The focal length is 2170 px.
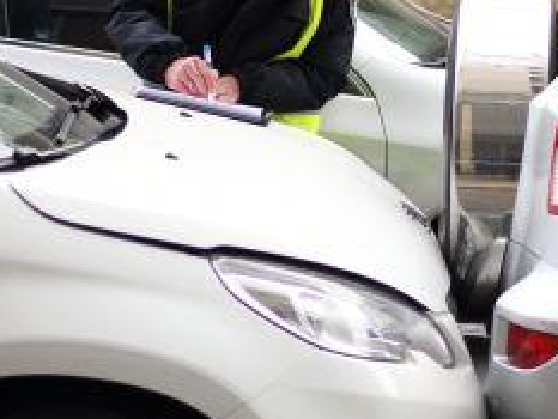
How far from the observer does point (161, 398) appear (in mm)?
3971

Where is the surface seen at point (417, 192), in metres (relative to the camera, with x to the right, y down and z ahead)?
(0.49, -0.06, 7.70)

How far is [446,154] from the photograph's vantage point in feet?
18.0

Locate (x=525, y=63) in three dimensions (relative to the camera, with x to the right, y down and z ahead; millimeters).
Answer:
(601, -356, 5282)

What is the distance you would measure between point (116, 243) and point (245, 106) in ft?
5.28

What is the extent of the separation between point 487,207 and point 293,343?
1473 mm

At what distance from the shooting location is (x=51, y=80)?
5.28 metres

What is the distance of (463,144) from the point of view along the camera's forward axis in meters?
5.39

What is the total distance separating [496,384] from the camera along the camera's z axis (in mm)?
4442

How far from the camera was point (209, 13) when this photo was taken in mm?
5924

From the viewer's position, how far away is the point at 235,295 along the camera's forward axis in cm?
400

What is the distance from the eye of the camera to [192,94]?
570cm

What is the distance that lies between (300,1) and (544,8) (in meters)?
0.76

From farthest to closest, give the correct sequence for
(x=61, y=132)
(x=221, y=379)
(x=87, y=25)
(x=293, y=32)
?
(x=87, y=25) > (x=293, y=32) > (x=61, y=132) > (x=221, y=379)

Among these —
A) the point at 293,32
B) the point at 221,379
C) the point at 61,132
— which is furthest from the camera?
the point at 293,32

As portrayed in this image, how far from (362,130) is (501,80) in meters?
2.36

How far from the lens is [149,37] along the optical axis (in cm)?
583

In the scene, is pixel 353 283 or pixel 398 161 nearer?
pixel 353 283

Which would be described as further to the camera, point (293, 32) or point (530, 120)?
point (293, 32)

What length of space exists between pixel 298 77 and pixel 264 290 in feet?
6.33

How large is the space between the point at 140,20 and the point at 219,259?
1.98 meters

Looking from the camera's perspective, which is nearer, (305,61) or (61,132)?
(61,132)

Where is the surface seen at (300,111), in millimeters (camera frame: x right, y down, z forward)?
(59, -270, 5970)
